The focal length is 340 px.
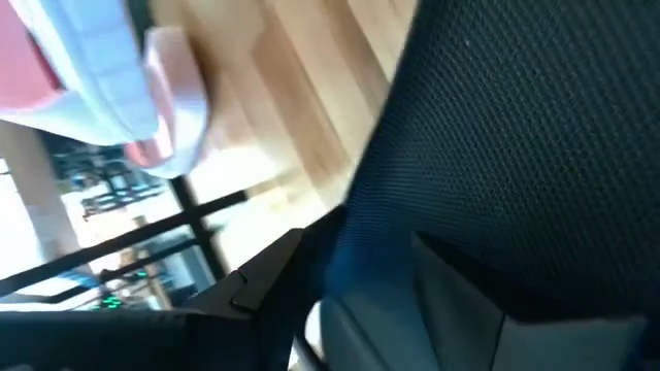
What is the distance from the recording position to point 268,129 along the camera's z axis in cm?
22.7

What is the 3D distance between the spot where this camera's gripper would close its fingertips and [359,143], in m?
0.064

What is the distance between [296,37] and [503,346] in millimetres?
160

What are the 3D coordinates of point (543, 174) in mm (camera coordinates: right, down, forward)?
(57, -4, 89)

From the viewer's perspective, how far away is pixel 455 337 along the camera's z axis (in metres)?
0.076

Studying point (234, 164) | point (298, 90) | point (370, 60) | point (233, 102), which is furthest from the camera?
point (234, 164)

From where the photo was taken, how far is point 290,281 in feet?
0.260

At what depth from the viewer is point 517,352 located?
0.055m

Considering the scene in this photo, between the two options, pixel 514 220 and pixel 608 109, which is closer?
pixel 608 109

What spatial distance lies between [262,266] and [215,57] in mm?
226

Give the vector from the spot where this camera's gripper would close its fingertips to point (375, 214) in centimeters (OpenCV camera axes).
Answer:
(0.8, -0.8, 3.1)

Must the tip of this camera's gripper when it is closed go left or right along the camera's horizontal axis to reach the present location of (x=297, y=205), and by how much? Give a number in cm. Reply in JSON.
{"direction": "left", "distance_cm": 3.4}

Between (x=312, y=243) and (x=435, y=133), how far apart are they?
54mm

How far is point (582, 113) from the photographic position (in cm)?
7.9

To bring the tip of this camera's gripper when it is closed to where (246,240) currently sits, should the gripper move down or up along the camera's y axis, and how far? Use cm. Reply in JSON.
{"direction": "down", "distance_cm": 3.5}

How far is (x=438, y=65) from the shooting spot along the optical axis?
0.103 meters

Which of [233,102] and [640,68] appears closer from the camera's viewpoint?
[640,68]

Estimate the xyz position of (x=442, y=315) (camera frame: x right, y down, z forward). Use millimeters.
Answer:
(27, 31, 82)

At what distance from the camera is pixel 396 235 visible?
136 millimetres

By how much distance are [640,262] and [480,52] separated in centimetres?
6.6

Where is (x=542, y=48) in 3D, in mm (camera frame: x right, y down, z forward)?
(52, -34, 81)

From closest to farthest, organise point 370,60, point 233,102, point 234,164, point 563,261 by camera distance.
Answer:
point 563,261 < point 370,60 < point 233,102 < point 234,164

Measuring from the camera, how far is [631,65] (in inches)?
2.76

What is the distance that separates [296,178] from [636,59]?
0.175m

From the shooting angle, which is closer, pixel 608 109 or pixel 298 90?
pixel 608 109

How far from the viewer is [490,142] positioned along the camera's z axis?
98mm

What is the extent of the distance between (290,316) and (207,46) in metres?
0.242
